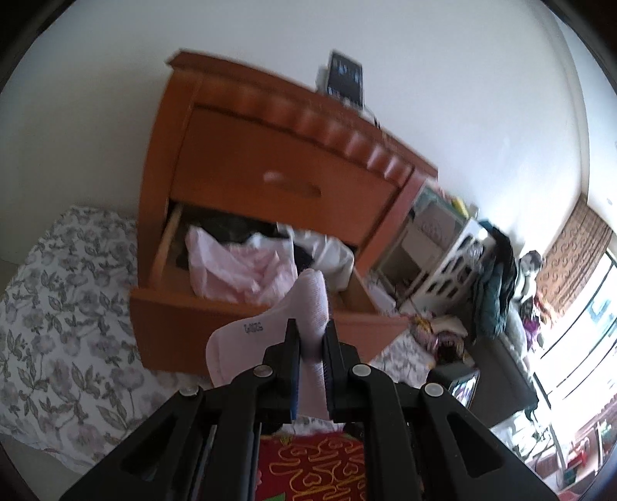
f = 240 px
What depth does the camera see the spot at pixel <184, 330> at? Use a full sentence.

The spot at pixel <184, 330> lies at roughly 21.4 cm from the camera.

the spot at pixel <158, 321> vs the spot at pixel <224, 285>, which is further away
Use a full sentence.

When the spot at pixel <158, 321> and the spot at pixel <224, 285> are compared by camera distance, the farther is the spot at pixel <224, 285>.

Compared to the spot at pixel <194, 104>, how much farther from the lens is the spot at pixel <148, 400>? Use a full sentence.

From the camera, the spot at pixel <148, 400> is more distant than the spot at pixel <194, 104> by 5.9 cm.

Estimate depth: the spot at pixel <465, 221>. Use a full sentence.

The distance from the camera to the spot at pixel <465, 221> comes out to 68.8 cm.

So how far away from us is the spot at pixel <259, 81> in this picture? Use a full sentence.

The distance between the lens and the spot at pixel <259, 81> is 22.4 cm.

